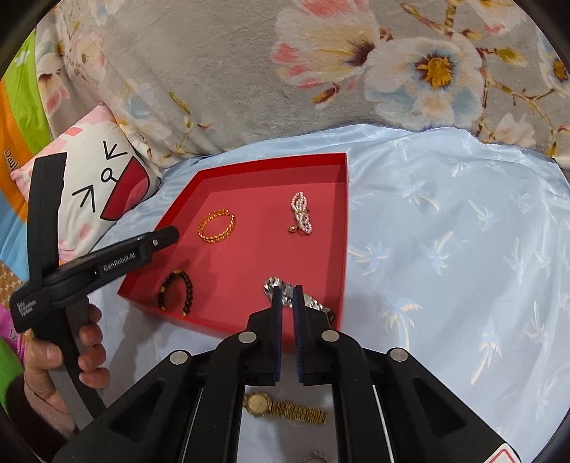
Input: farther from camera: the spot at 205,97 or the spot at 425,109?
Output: the spot at 205,97
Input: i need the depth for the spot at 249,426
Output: 5.1 in
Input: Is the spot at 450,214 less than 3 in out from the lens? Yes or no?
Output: no
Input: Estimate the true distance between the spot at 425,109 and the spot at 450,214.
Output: 8.2 in
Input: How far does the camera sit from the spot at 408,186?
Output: 10.0 in
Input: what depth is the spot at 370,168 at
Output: 11.3 in
